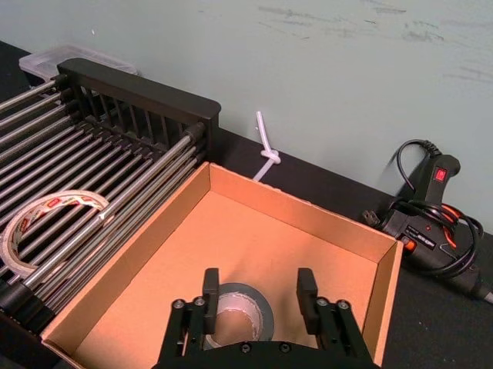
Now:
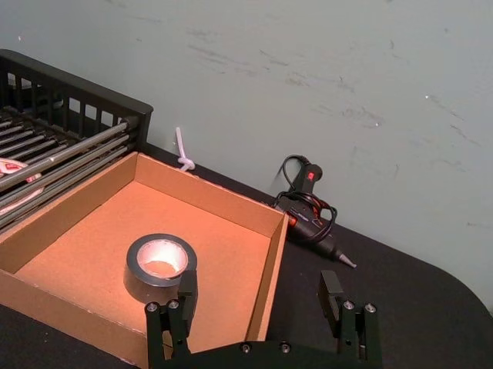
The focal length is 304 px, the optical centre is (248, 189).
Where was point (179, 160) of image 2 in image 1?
[263, 153]
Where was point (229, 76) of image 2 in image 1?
[315, 42]
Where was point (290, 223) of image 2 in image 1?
[407, 247]
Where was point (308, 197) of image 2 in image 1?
[435, 212]
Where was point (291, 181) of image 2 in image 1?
[408, 176]
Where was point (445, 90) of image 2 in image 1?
out of view
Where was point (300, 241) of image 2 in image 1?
[423, 273]
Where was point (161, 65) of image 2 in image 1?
[229, 39]
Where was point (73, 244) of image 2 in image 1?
[145, 288]
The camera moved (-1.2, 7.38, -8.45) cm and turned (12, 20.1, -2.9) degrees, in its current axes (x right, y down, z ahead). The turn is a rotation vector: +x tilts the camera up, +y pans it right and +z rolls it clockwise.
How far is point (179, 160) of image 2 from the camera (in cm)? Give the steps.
Match in image 1: (263, 153)
Lens distortion: small
Without the rotation = (263, 153) rotated by (-12, -20.1, 2.9) degrees = (153, 215)
Parallax in y = 215 - 160 = 55 px
Pixels from centre = 215 - 189 = 26 px
Depth = (focal length × move down - pixels from centre × move ahead) / parallax = (304 × 7.38 - 26 × (-8.45)) / 55 = (2243.52 - (-219.7)) / 55 = 2463.22 / 55 = 44.8 cm
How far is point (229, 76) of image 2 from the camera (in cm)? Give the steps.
Match in image 1: (315, 42)
Lens distortion: small
Without the rotation = (315, 42) rotated by (-12, -20.1, 2.9) degrees = (211, 117)
Parallax in y = 117 - 76 = 41 px
Pixels from centre = 117 - 189 = -72 px
Depth = (focal length × move down - pixels from centre × move ahead) / parallax = (304 × 7.38 - (-72) × (-8.45)) / 41 = (2243.52 - 608.4) / 41 = 1635.12 / 41 = 39.9 cm
